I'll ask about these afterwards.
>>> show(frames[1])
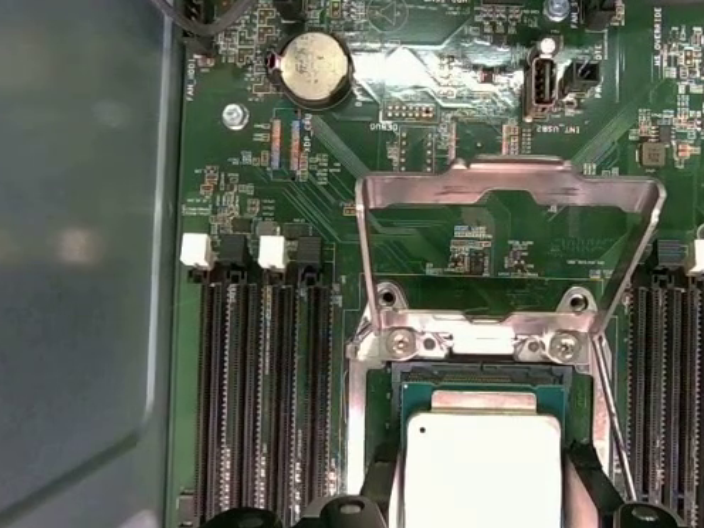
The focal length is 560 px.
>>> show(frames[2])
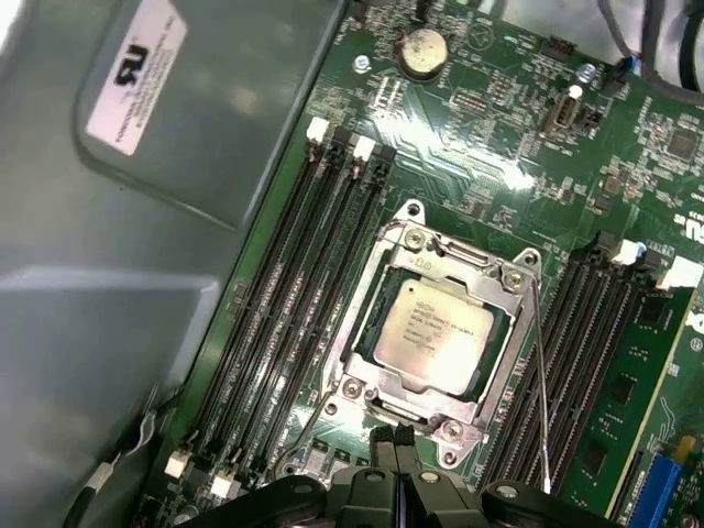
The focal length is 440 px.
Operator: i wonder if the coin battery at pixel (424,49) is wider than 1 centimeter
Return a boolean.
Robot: true
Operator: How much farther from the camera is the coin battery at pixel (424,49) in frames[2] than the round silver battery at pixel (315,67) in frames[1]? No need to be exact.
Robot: 3 centimeters
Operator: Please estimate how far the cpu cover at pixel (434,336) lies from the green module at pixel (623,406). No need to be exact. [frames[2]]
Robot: 8 centimeters
